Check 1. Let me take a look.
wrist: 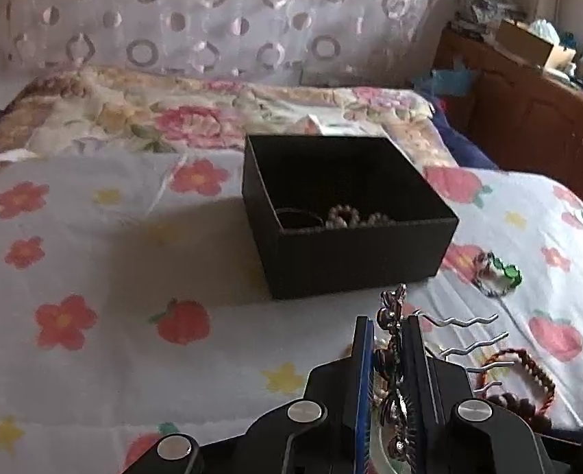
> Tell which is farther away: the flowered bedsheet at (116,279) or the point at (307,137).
The point at (307,137)
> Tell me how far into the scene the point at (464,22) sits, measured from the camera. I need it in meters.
1.943 m
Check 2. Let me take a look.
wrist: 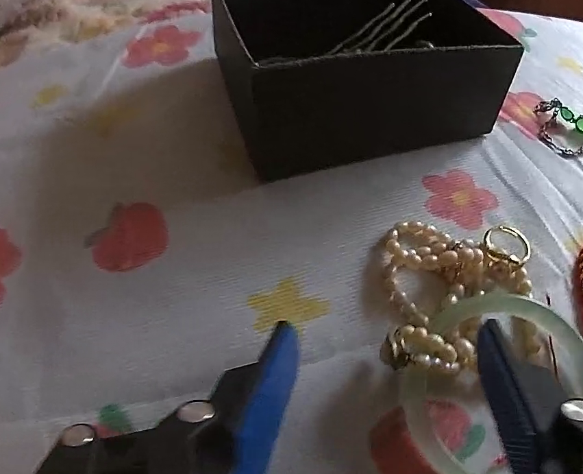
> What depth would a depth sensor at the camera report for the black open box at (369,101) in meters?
0.162 m
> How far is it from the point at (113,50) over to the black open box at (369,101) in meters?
0.210 m
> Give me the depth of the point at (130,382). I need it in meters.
0.129 m
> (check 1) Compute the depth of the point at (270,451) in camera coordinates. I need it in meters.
0.070 m
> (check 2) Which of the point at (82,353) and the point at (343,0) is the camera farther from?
The point at (343,0)
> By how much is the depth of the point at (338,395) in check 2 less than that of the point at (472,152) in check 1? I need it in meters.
1.067 m
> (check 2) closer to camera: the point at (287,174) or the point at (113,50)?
The point at (287,174)
